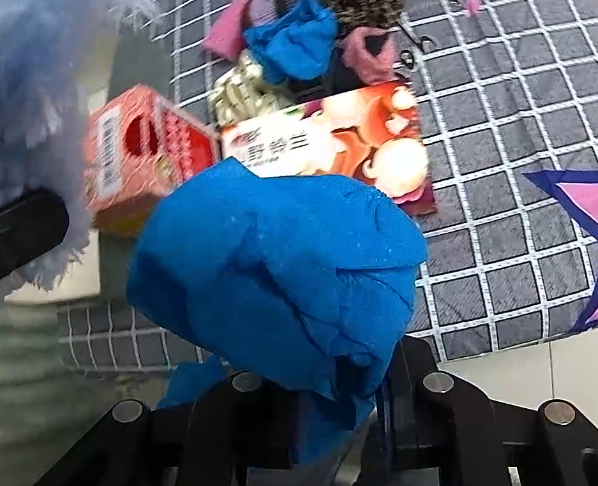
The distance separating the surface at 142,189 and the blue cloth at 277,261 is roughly 17.0 centimetres.
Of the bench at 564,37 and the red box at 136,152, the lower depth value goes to the red box.
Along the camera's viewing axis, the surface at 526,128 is 26.9 centimetres out.
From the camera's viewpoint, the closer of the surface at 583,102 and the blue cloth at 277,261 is the blue cloth at 277,261.
